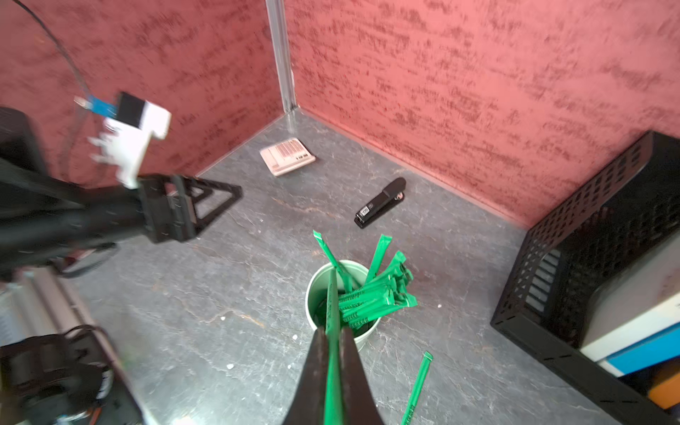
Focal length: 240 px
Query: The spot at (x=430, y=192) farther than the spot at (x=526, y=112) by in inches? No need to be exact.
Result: 7 inches
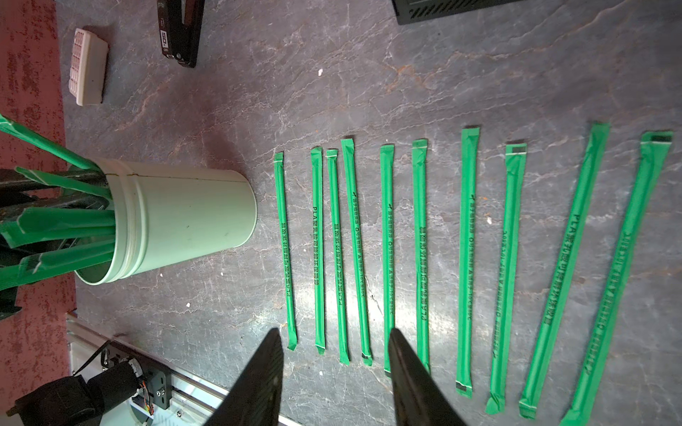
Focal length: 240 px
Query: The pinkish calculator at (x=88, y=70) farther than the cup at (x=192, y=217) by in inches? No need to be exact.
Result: 7 inches
